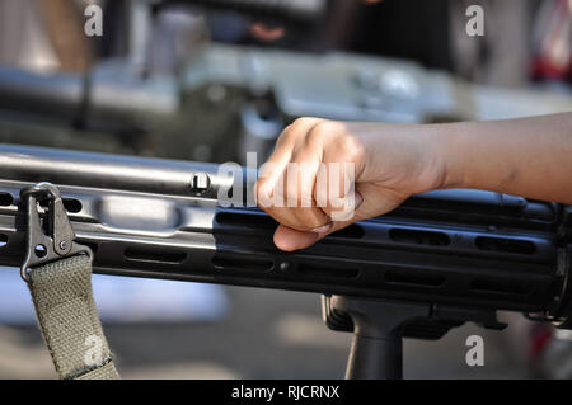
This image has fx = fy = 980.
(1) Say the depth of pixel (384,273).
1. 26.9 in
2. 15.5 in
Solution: 1.
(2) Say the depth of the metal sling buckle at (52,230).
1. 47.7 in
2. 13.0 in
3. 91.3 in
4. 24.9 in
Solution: 4.
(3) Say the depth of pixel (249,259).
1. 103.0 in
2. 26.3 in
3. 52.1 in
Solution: 2.
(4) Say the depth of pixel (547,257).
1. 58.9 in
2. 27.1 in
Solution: 2.
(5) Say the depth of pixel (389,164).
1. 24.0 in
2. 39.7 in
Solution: 1.
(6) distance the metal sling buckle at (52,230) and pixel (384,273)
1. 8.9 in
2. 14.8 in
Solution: 1.
